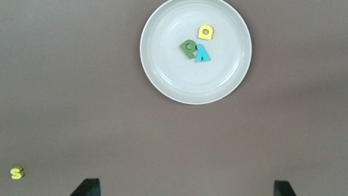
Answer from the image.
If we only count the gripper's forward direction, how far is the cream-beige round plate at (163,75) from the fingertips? 0.389 metres
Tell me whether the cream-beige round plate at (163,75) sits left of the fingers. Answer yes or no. yes
